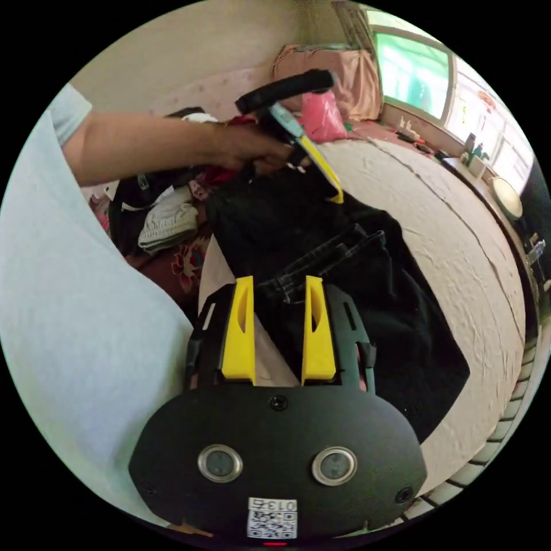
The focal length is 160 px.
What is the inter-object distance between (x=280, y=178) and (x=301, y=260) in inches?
9.20

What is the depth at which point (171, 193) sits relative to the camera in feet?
1.671

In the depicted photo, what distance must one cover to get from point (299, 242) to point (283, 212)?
0.268 feet

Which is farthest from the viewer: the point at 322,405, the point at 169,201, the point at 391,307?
the point at 169,201

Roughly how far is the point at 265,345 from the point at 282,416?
215 millimetres

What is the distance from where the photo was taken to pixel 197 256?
449mm

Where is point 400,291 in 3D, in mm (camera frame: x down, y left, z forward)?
(20, -218, 234)

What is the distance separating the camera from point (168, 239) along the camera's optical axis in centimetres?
43.6

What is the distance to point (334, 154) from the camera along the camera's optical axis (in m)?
0.474

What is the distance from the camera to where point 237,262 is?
28.5cm

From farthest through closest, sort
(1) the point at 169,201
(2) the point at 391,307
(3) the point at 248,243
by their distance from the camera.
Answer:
(1) the point at 169,201
(3) the point at 248,243
(2) the point at 391,307

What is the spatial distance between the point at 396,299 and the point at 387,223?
0.150 metres

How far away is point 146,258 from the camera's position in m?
0.482

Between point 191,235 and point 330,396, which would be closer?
point 330,396

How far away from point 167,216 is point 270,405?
621 mm

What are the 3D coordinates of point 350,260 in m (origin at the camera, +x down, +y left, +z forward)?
(-0.034, -0.123, 0.253)

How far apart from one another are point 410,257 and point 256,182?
1.257ft

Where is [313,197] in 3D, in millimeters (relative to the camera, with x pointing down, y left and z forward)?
(-180, -78, 317)

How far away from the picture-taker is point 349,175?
16.14 inches

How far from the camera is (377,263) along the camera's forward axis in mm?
244

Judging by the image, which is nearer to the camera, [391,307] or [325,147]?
[391,307]

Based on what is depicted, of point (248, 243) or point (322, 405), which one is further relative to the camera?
point (248, 243)

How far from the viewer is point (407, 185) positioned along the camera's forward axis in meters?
0.383
